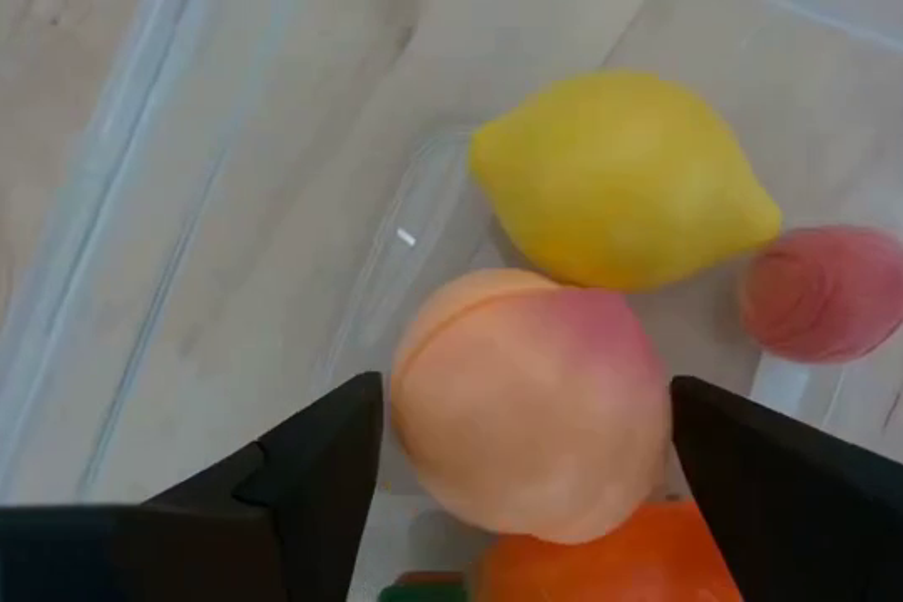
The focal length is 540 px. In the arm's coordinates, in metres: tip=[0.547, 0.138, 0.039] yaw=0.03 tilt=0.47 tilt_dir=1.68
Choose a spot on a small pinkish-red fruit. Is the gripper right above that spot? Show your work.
Small pinkish-red fruit: pixel (828, 293)
Spot straight below the gripper: (517, 393)
Gap right in the picture ≈ 0.063 m
Gap up in the picture ≈ 0.021 m
Picture right, in the arm's axes = (cos(yaw), sin(yaw)) = (cos(0.03), sin(0.03)) = (1.000, 0.030)
Picture up, in the arm's axes = (-sin(yaw), cos(yaw)) = (-0.030, 1.000)
Move = gap right * picture right + gap up * picture up = 0.063 * (1.000, 0.030) + 0.021 * (-0.030, 1.000) = (0.062, 0.023) m
Target = tip + move = (0.547, 0.138) + (0.062, 0.023) = (0.609, 0.161) m
Length of the move = sqrt(0.062^2 + 0.023^2) = 0.066 m
Lined up (within 0.02 m)? 0.066 >= 0.02, so no
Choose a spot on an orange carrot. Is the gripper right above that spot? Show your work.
Orange carrot: pixel (607, 561)
Spot straight below the gripper: (517, 393)
Gap right in the picture ≈ 0.015 m
Gap up in the picture ≈ -0.028 m
Picture right, in the arm's axes = (cos(yaw), sin(yaw)) = (cos(0.03), sin(0.03)) = (1.000, 0.030)
Picture up, in the arm's axes = (-sin(yaw), cos(yaw)) = (-0.030, 1.000)
Move = gap right * picture right + gap up * picture up = 0.015 * (1.000, 0.030) + (-0.028) * (-0.030, 1.000) = (0.016, -0.028) m
Target = tip + move = (0.547, 0.138) + (0.016, -0.028) = (0.563, 0.110) m
Length of the move = sqrt(0.016^2 + (-0.028)^2) = 0.032 m
Lined up (within 0.02 m)? 0.032 >= 0.02, so no
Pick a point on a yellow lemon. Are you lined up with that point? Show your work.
Yellow lemon: pixel (622, 176)
Spot straight below the gripper: (517, 393)
Gap right in the picture ≈ 0.016 m
Gap up in the picture ≈ 0.039 m
Picture right, in the arm's axes = (cos(yaw), sin(yaw)) = (cos(0.03), sin(0.03)) = (1.000, 0.030)
Picture up, in the arm's axes = (-sin(yaw), cos(yaw)) = (-0.030, 1.000)
Move = gap right * picture right + gap up * picture up = 0.016 * (1.000, 0.030) + 0.039 * (-0.030, 1.000) = (0.015, 0.039) m
Target = tip + move = (0.547, 0.138) + (0.015, 0.039) = (0.562, 0.177) m
Length of the move = sqrt(0.015^2 + 0.039^2) = 0.042 m
Lined up (within 0.02 m)? 0.042 >= 0.02, so no
